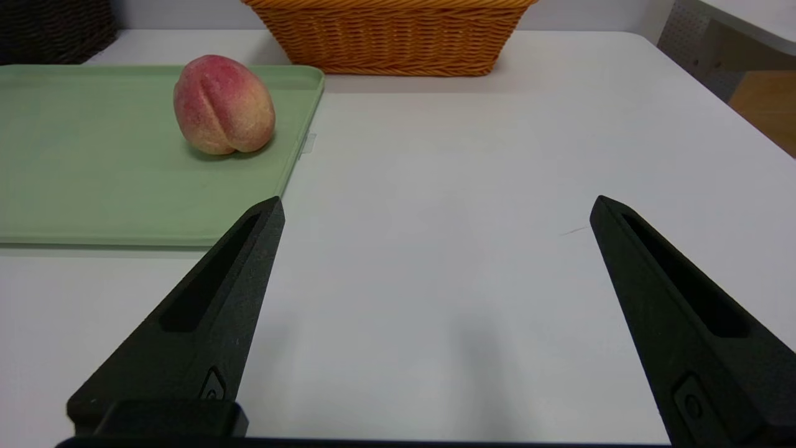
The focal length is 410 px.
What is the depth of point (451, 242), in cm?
26.1
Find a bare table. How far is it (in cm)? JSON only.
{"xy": [466, 187], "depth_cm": 30.2}
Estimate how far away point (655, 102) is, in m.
0.403
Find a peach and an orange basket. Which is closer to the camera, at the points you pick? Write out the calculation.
Peach: at (224, 105), depth ≈ 28.7 cm
Orange basket: at (388, 37), depth ≈ 41.0 cm
Depths: 28.7 < 41.0
Closer to the camera: peach
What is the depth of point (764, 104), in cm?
176.8
